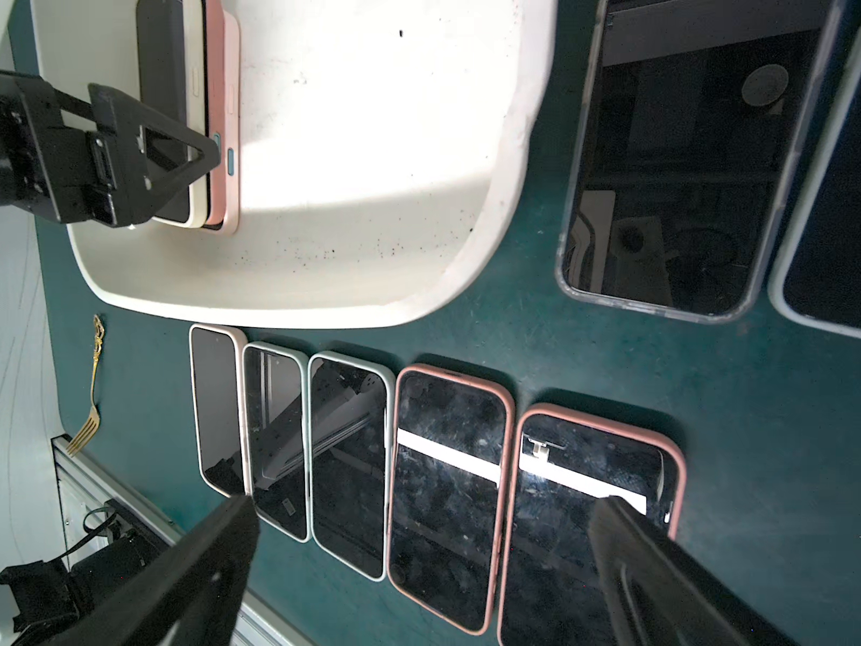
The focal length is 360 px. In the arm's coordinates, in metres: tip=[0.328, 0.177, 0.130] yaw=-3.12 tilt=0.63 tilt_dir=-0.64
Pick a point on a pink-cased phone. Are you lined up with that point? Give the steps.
Pink-cased phone: pixel (482, 384)
Where the gripper would land, going straight down: (526, 396)
Error right in the picture ≈ -0.023 m
Error up in the picture ≈ 0.004 m
Picture right, in the arm's axes = (cos(yaw), sin(yaw)) = (cos(-3.12), sin(-3.12)) = (-1.000, -0.022)
Picture up, in the arm's axes = (-sin(yaw), cos(yaw)) = (0.022, -1.000)
Move = error right * picture right + error up * picture up = -0.023 * (-1.000, -0.022) + 0.004 * (0.022, -1.000) = (0.023, -0.003) m
Target = tip + move = (0.328, 0.177) + (0.023, -0.003) = (0.351, 0.174) m
Length of the move = sqrt(0.023^2 + (-0.003)^2) = 0.023 m
Lined up (within 0.02 m)? 0.023 >= 0.02, so no
